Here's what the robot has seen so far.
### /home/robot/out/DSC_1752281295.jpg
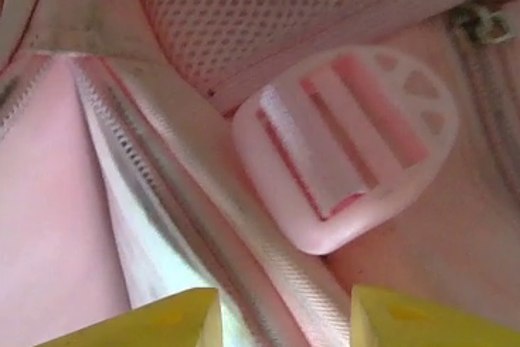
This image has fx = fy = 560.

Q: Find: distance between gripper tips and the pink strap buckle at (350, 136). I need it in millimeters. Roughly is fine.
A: 33 millimeters.
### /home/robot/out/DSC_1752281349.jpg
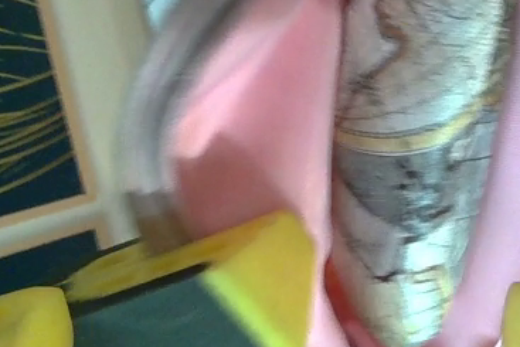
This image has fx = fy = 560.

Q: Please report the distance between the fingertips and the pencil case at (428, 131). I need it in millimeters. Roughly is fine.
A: 83 millimeters.
